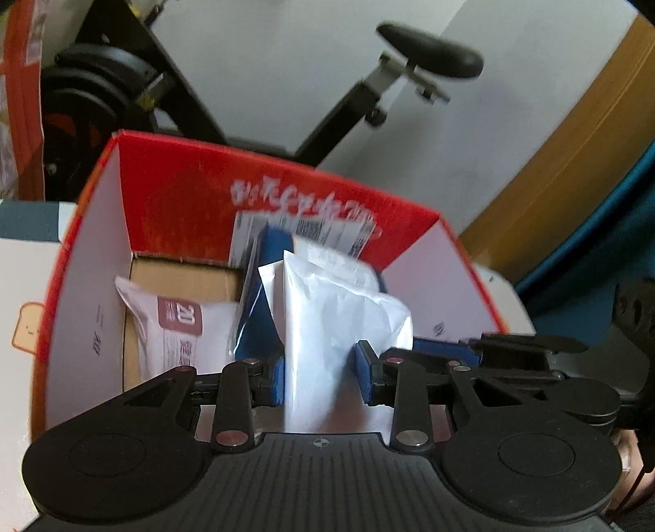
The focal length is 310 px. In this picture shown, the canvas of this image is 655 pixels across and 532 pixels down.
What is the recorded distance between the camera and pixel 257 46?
2.122 ft

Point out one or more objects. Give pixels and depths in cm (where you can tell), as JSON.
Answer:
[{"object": "black exercise bike", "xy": [426, 57], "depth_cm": 47.8}, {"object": "maroon label", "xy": [180, 327], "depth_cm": 17.3}, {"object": "open red cardboard box", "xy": [176, 192], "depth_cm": 20.2}, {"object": "blue curtain", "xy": [606, 229]}]

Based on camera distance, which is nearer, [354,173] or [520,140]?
[520,140]

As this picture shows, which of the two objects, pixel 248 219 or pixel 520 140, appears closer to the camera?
pixel 248 219

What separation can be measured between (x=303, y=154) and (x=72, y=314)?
65.6cm

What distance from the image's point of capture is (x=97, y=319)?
0.134 metres

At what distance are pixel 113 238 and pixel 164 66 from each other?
1.576ft

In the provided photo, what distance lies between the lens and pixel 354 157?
104.1cm

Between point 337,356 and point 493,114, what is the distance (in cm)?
69.9

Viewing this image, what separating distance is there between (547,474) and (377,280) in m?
0.255

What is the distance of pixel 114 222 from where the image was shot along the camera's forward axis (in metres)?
0.173

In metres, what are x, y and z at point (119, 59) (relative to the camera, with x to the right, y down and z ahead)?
(-0.376, -0.397, 0.362)

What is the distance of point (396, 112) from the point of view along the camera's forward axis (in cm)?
86.8

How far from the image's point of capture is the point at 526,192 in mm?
486

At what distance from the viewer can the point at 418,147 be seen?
2.532 ft

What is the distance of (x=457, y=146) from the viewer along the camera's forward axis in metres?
0.650

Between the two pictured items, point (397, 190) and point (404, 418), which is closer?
point (404, 418)

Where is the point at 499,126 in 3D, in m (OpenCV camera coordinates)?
(0.393, -0.331, 0.540)
